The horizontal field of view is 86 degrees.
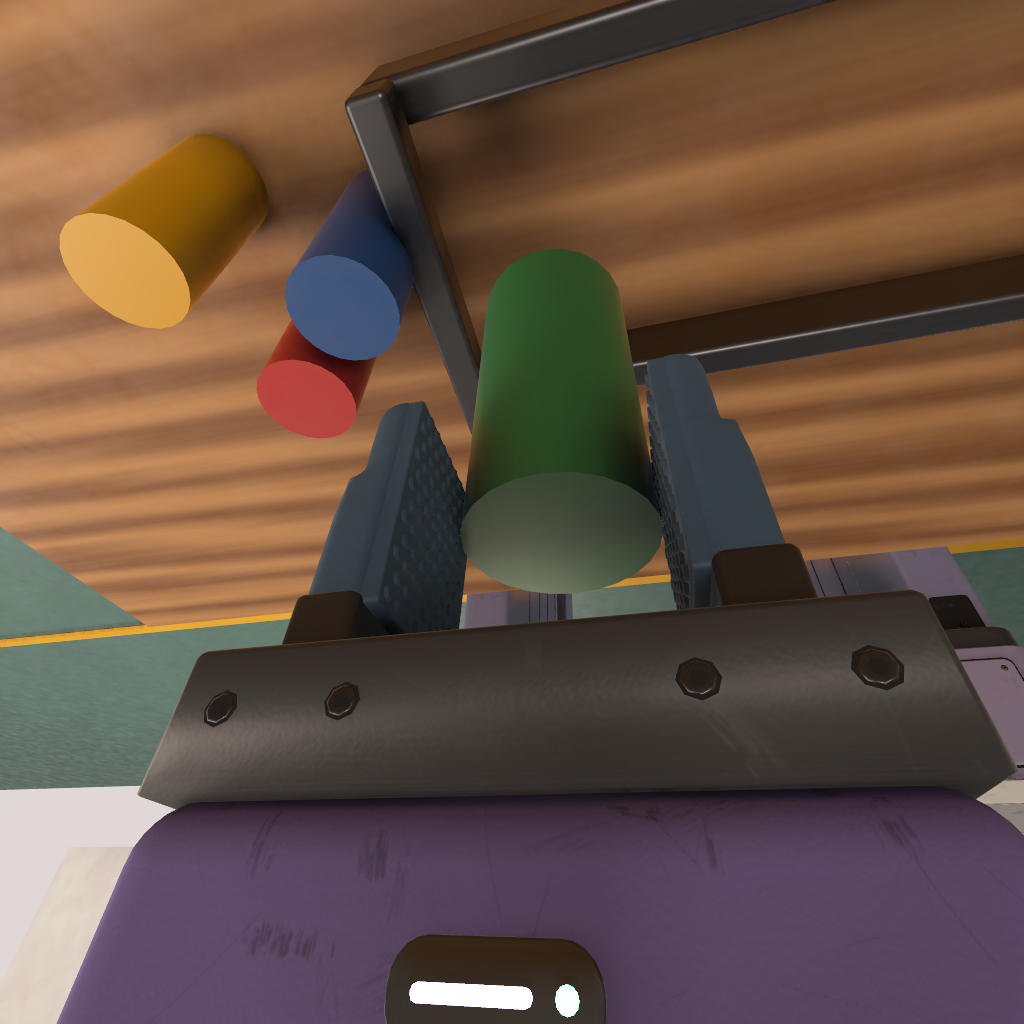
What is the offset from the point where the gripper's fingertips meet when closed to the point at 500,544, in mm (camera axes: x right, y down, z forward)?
(-11, 24, 2)

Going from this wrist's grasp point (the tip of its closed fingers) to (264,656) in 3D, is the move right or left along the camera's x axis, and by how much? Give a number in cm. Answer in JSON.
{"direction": "left", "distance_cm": 4.3}

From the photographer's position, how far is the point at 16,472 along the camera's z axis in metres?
0.465

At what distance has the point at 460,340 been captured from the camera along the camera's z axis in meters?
0.283

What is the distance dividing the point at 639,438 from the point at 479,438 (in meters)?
0.039

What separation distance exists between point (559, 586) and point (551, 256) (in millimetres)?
105

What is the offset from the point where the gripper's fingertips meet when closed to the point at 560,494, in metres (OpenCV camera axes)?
(0.002, 0.012, -0.013)

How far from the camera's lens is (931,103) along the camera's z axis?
0.251 meters

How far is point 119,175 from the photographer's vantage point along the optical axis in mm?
287

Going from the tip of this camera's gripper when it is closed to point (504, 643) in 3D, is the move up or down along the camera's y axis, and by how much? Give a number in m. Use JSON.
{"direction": "down", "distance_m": 0.033}

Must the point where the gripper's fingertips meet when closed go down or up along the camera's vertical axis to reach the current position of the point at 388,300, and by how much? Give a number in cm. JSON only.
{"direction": "up", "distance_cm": 7.2}

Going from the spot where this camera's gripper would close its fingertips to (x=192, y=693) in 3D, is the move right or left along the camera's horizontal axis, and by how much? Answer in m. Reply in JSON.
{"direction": "left", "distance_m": 0.052}

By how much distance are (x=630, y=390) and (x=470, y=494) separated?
0.052 meters

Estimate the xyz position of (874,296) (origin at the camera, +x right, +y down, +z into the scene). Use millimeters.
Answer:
(202, -120, 303)

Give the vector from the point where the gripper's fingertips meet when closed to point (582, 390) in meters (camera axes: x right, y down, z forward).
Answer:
(0.008, -0.013, 0.000)

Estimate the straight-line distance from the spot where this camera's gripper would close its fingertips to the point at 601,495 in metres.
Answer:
0.021

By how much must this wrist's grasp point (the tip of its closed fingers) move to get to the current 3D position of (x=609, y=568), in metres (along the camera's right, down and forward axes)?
(0.016, 0.031, 0.008)

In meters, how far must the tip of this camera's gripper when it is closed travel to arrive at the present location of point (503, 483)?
0.020

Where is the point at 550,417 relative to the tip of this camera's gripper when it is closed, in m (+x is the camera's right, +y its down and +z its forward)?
(0.000, -0.005, -0.007)

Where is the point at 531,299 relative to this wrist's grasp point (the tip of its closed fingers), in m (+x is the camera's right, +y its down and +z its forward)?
(-0.003, -0.046, 0.029)
